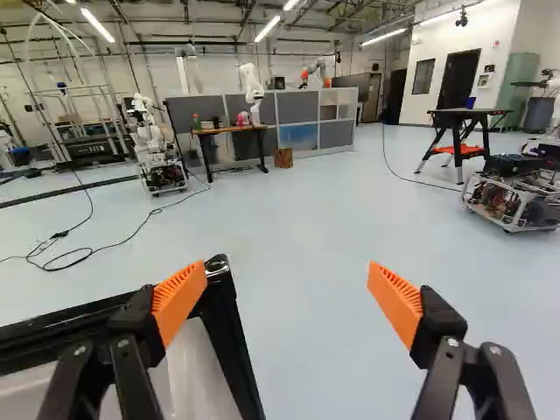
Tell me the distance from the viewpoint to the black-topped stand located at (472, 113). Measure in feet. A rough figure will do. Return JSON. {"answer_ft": 8}
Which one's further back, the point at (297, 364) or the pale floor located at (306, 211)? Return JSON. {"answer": "pale floor located at (306, 211)"}
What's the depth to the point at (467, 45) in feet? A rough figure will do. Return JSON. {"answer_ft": 20}
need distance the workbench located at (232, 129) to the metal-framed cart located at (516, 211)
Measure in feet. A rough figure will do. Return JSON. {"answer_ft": 11}
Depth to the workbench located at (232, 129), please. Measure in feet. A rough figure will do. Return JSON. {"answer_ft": 10}
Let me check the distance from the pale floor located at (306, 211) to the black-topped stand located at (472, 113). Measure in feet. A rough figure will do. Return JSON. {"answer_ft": 8}
